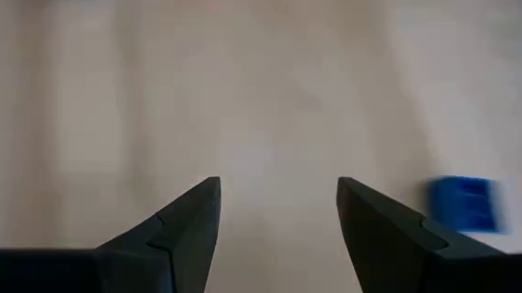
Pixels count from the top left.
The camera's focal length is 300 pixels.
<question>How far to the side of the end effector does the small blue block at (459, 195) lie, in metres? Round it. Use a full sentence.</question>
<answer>I need to move sideways to line up with the small blue block at (459, 195), and the move is 0.11 metres right.</answer>
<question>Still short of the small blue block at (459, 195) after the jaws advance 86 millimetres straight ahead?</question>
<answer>no</answer>
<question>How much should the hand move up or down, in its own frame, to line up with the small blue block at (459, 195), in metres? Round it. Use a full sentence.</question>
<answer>In the tool frame, the vertical correction needed to align with the small blue block at (459, 195) is 0.04 metres down.</answer>
